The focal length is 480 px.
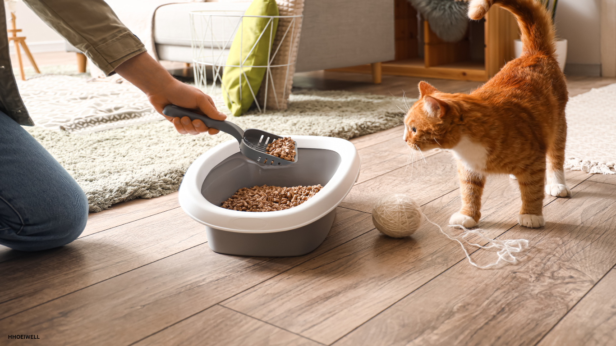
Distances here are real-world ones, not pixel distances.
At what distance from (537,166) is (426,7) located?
7.81 feet

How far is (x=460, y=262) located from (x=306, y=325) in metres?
0.35

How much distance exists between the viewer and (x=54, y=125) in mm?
2092

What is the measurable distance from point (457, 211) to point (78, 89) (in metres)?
2.54

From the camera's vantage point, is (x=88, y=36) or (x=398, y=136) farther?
(x=398, y=136)

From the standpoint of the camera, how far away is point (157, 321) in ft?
2.54

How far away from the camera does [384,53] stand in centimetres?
311

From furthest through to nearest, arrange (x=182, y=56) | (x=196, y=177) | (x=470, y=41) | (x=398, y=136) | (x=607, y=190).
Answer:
(x=470, y=41), (x=182, y=56), (x=398, y=136), (x=607, y=190), (x=196, y=177)

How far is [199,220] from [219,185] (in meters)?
0.22

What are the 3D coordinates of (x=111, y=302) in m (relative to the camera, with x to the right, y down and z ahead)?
(-0.35, 0.23, 0.84)

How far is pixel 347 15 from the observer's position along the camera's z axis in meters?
2.80

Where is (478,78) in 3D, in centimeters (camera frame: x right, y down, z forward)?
(111, -62, 310)

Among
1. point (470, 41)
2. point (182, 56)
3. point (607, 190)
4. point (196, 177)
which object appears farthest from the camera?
point (470, 41)

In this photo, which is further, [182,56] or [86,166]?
[182,56]

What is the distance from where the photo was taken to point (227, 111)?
92.9 inches

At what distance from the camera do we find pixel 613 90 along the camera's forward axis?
2.52 metres

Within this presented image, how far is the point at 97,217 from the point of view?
1.23 metres

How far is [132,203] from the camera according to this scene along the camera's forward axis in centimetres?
132

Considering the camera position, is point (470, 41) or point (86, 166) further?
point (470, 41)

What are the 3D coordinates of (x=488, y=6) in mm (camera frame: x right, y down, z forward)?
(411, -379, 1088)

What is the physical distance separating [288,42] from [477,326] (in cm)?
177

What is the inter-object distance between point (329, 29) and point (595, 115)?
143 cm

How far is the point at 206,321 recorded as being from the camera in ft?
2.52
